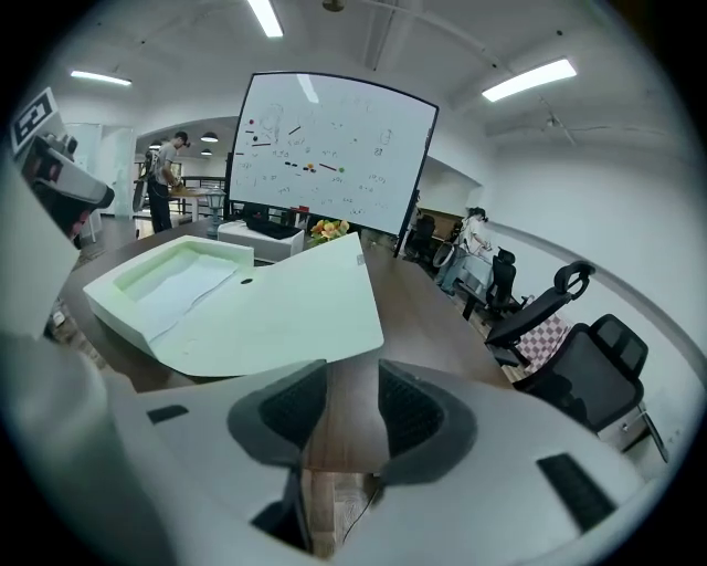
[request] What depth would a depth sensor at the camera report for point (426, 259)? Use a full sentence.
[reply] From where the picture was taken, point (426, 259) is about 144.3 inches away.
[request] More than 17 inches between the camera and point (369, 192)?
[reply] Yes
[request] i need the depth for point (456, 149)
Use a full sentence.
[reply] Point (456, 149) sits 90.8 inches from the camera.
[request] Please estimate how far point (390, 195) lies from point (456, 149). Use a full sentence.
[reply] The Euclidean distance from point (390, 195) to point (456, 149) measures 113.2 inches.
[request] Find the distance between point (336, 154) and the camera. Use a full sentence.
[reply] Point (336, 154) appears at a camera distance of 32.5 inches.
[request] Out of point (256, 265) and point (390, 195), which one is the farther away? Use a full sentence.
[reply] Of point (256, 265) and point (390, 195), the one sitting further away is point (390, 195).
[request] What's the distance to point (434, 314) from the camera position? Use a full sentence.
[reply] From where the picture was taken, point (434, 314) is about 17.0 inches away.
